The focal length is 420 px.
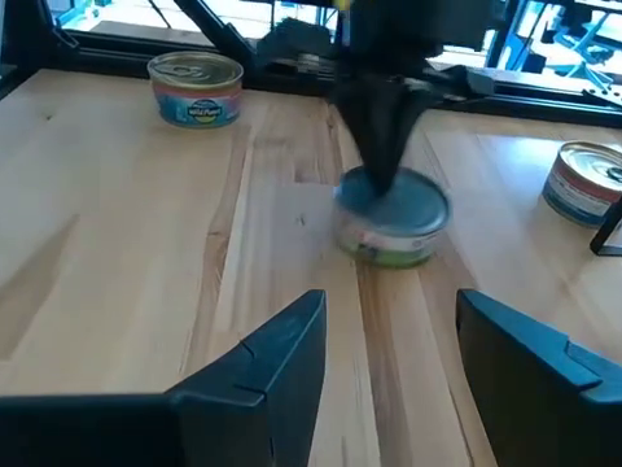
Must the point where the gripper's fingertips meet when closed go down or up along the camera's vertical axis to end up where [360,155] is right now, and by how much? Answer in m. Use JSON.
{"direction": "up", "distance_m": 0.075}

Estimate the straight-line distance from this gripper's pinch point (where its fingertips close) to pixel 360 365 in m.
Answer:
0.139

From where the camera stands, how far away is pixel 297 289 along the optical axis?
27.4 centimetres

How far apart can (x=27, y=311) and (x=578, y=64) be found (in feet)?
11.013

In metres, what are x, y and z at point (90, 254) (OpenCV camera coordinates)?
(-0.139, 0.014, 0.284)

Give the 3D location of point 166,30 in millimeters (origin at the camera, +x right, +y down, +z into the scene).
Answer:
(-185, -262, 565)

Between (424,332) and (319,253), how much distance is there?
9.2cm

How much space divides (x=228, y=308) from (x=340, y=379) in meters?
0.079

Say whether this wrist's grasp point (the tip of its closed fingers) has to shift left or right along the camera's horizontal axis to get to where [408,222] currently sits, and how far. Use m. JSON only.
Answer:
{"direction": "right", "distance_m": 0.045}

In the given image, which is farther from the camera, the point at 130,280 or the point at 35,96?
the point at 35,96

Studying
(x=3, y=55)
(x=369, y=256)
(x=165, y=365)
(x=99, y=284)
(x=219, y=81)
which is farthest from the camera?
(x=3, y=55)

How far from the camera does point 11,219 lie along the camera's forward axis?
30.3 cm

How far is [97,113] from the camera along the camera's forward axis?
42.6cm

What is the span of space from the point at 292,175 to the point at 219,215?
80 mm

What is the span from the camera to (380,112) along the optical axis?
0.925 ft

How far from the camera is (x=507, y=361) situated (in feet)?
0.245

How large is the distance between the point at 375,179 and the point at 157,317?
0.167 meters

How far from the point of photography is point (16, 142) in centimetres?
37.6

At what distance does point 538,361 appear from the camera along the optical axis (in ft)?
0.211

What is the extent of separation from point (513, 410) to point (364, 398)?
0.157 metres

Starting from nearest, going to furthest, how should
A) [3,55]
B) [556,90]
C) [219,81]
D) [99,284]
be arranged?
[99,284], [219,81], [3,55], [556,90]

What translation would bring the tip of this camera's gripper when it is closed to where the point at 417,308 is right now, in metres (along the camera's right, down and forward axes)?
(0.047, 0.030, 0.162)

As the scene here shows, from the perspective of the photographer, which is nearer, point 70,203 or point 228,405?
point 228,405

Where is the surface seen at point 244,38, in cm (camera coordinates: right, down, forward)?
(-7.1, -21.3, 47.0)

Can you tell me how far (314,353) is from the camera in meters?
0.085

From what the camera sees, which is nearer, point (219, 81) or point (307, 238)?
point (307, 238)

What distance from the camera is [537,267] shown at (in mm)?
307
